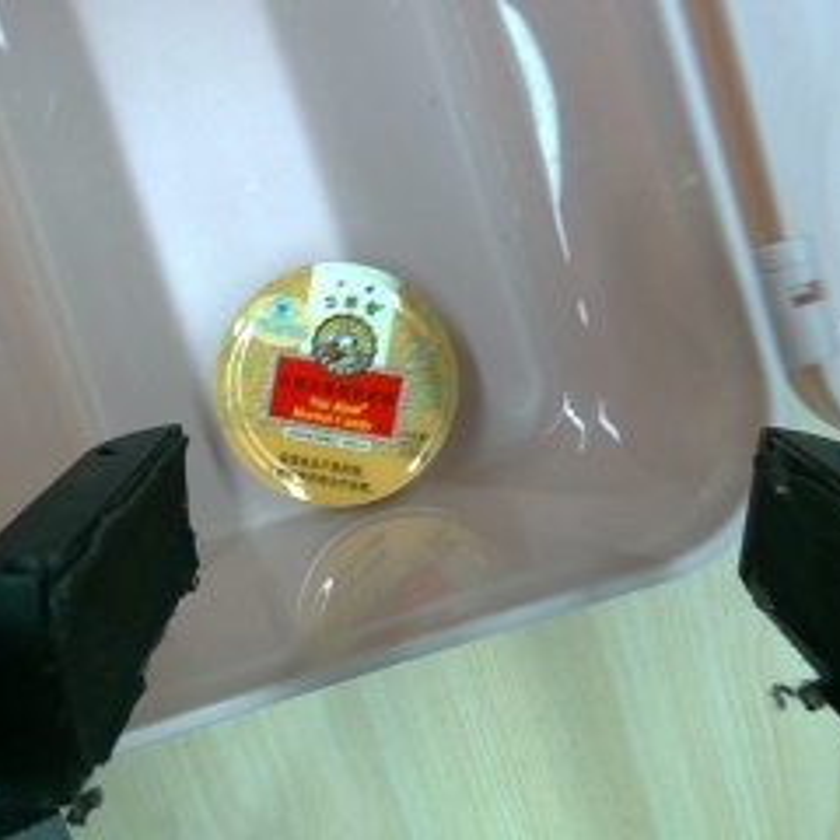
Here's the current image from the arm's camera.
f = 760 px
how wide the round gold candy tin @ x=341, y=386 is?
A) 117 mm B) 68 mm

B)

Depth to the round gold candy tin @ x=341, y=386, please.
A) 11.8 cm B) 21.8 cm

B)

